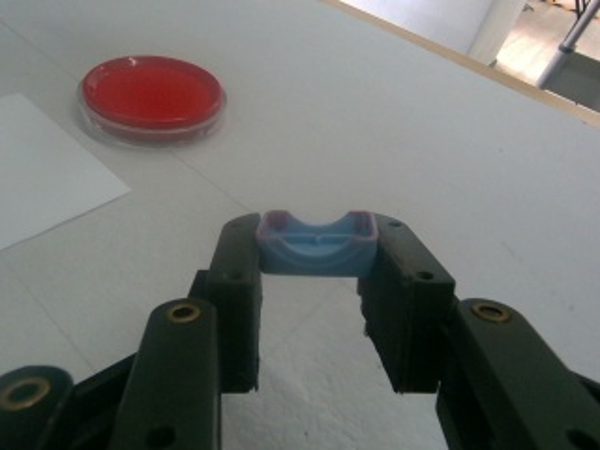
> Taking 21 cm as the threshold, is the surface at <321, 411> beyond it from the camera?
No.
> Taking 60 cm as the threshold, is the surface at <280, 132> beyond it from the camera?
No.
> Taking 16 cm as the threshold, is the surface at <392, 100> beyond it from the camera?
Yes.
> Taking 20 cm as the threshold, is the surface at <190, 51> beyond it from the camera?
Yes.
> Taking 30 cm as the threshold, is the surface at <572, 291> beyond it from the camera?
No.
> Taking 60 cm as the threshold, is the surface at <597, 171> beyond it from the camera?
No.
